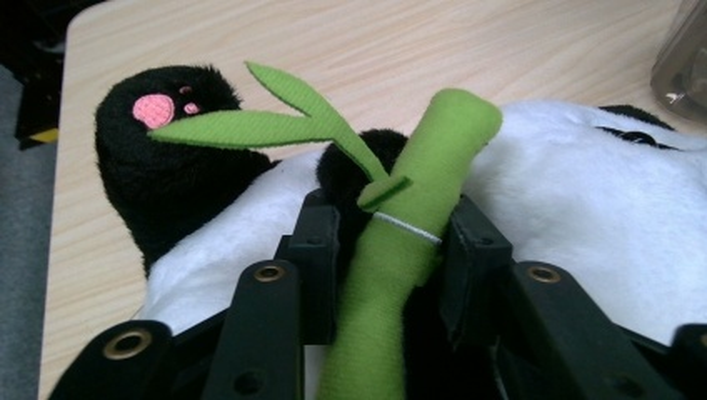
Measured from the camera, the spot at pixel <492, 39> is 24.5 centimetres away.
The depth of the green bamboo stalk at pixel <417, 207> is 8.3 centimetres.
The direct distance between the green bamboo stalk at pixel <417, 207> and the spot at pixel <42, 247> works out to 118.6 centimetres.
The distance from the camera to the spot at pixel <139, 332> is 5.7 centimetres.
